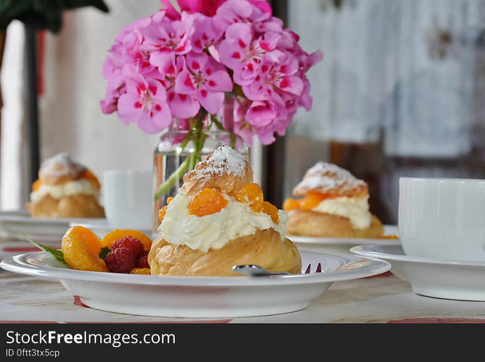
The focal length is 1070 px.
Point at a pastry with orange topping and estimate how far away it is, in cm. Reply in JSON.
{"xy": [221, 223], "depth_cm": 61.1}
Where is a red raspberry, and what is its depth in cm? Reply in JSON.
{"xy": [130, 245], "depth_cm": 66.1}
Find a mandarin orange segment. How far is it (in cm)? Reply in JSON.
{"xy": [124, 233], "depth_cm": 69.3}
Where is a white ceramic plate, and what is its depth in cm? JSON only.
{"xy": [345, 240], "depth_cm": 79.3}
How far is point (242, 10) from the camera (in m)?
0.786
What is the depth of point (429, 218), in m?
0.678
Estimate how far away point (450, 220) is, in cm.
67.2
